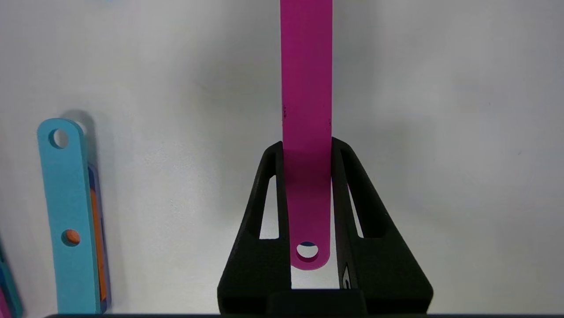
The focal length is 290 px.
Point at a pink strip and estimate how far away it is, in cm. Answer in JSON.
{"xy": [306, 14], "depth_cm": 10.4}
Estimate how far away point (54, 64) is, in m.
0.139
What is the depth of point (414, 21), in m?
0.140
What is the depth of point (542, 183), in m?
0.152
